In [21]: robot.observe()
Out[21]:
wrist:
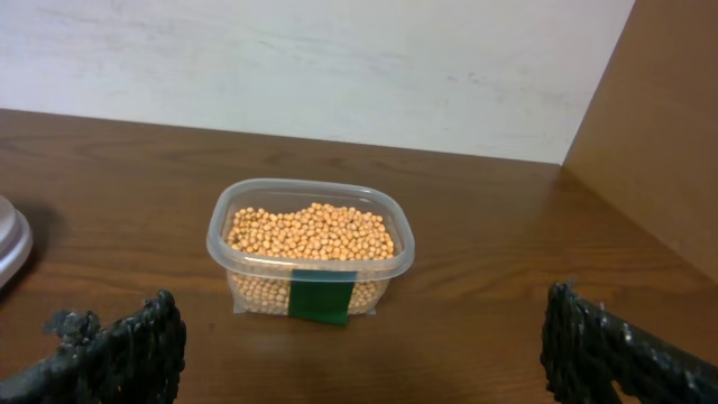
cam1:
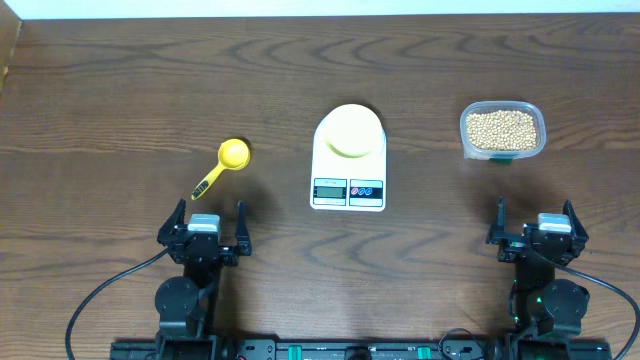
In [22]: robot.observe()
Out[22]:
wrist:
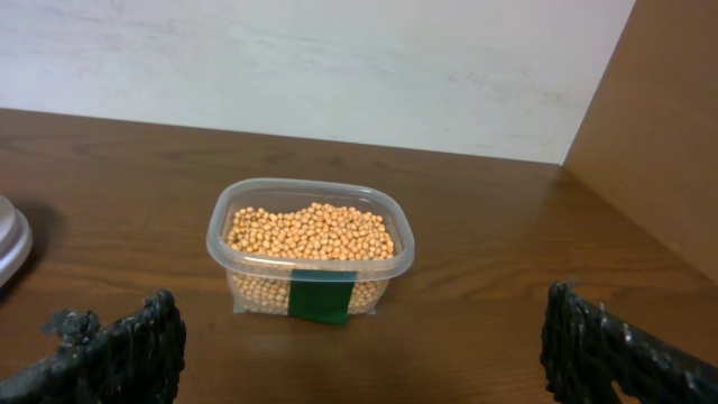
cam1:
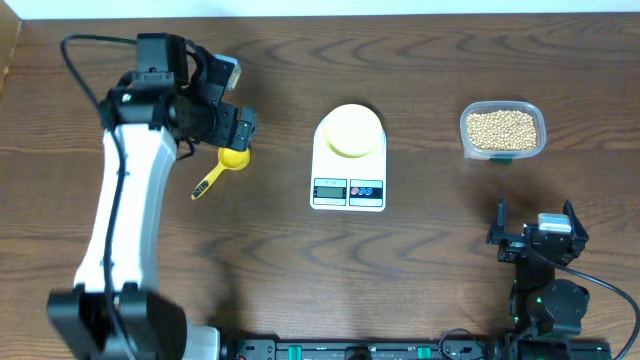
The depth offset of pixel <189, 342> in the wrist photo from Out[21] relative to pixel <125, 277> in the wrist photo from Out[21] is -4.2cm.
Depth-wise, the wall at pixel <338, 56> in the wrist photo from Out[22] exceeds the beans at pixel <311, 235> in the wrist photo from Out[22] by 24.4cm.
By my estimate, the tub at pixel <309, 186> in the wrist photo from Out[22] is 34.3cm from the camera.
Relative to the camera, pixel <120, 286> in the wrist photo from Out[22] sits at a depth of 29.9cm.
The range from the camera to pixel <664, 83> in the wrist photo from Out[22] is 54.4cm.
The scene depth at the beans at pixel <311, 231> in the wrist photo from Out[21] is 31.6cm.
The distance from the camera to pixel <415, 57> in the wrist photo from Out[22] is 57.8cm.
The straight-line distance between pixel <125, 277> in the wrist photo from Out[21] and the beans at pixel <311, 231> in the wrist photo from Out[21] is 16.3cm.
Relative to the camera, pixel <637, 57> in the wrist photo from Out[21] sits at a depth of 58.7cm.
